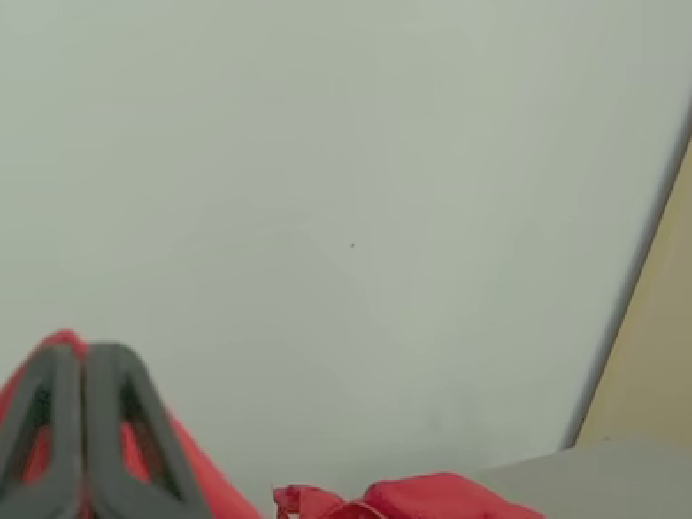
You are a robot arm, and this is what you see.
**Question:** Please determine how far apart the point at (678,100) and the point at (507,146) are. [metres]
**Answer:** 0.51m

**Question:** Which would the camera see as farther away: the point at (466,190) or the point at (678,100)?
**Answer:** The point at (678,100)

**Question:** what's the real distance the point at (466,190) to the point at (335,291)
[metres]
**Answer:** 0.26m

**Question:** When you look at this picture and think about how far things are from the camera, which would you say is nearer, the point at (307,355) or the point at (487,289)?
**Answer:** The point at (307,355)

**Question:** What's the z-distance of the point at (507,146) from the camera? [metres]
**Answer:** 1.30m

